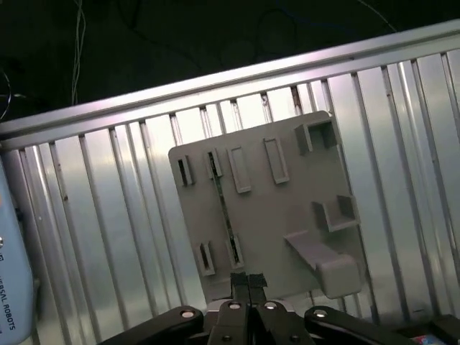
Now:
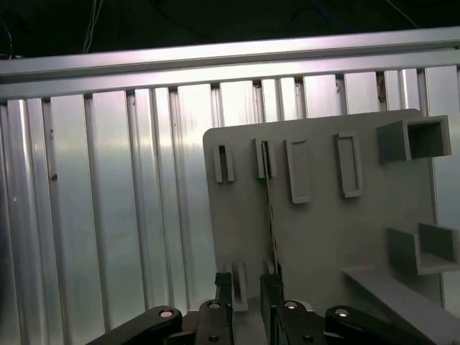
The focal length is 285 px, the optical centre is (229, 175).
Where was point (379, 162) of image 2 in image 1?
[299, 153]
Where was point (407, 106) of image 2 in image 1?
[317, 108]
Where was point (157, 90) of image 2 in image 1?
[130, 124]
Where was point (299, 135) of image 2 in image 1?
[237, 142]
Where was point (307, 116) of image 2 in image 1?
[243, 127]
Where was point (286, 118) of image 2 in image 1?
[227, 131]
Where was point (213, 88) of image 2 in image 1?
[171, 116]
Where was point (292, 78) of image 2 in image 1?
[228, 101]
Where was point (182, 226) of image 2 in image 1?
[163, 220]
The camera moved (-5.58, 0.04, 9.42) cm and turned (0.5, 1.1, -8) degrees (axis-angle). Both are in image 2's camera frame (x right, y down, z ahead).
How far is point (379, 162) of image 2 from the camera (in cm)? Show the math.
In image 1: (299, 153)
Lens distortion: small
With the camera's turn undone = (299, 153) rotated by (-0.5, -1.1, 8) degrees = (295, 165)
Parallax in x = 295 - 379 = -84 px
Pixels from centre = 295 - 229 = 66 px
Depth = (focal length × move right - pixels from centre × move ahead) / parallax = (285 × (-5.58) - 66 × 9.42) / (-84) = (-1590.3 - 621.72) / (-84) = -2212.02 / (-84) = 26.3 cm
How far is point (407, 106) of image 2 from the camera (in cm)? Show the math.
In image 1: (317, 108)
Lens distortion: small
With the camera's turn undone = (317, 108) rotated by (-0.5, -1.1, 8) degrees = (319, 123)
Parallax in x = 319 - 407 = -88 px
Pixels from centre = 319 - 229 = 90 px
Depth = (focal length × move right - pixels from centre × move ahead) / parallax = (285 × (-5.58) - 90 × 9.42) / (-88) = (-1590.3 - 847.8) / (-88) = -2438.1 / (-88) = 27.7 cm
